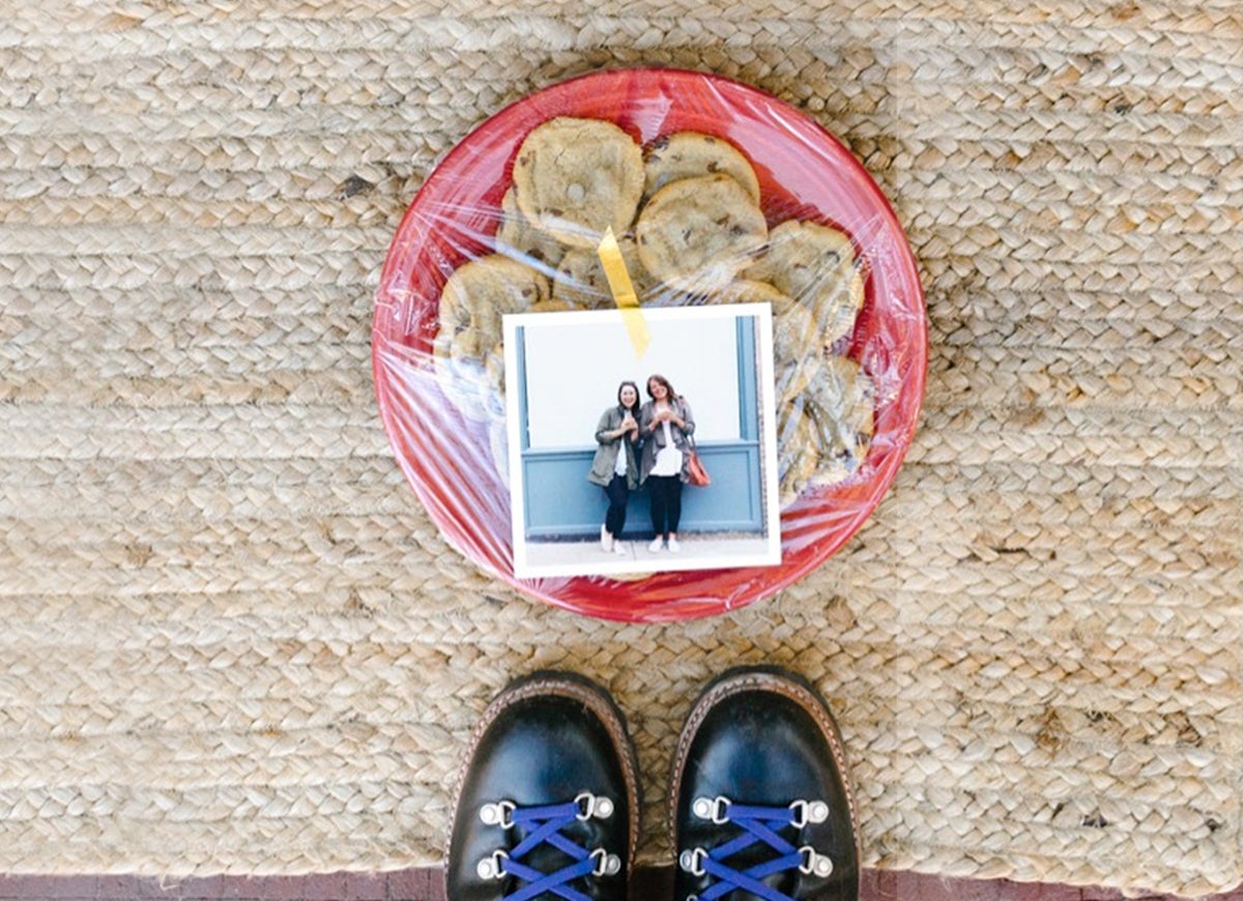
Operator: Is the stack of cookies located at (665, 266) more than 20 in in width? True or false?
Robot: False.
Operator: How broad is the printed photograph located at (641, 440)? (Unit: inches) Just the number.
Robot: 5.3
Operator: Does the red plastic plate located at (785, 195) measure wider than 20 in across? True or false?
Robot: False.
